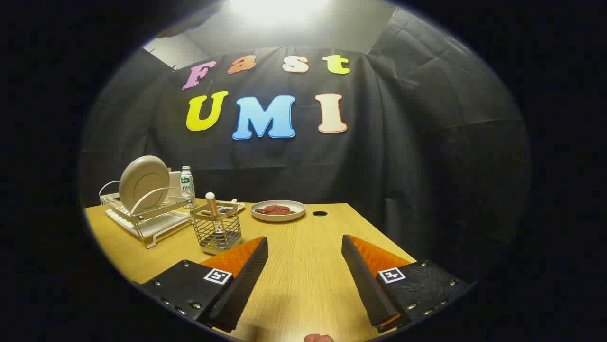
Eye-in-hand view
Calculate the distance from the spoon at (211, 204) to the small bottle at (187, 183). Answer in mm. 441
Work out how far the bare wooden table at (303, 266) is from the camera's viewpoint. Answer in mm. 218
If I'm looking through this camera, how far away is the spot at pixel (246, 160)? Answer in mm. 795
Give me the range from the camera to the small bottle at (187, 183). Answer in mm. 493
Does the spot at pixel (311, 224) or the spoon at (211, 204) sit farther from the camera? spot at pixel (311, 224)
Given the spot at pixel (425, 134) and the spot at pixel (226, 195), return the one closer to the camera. spot at pixel (425, 134)
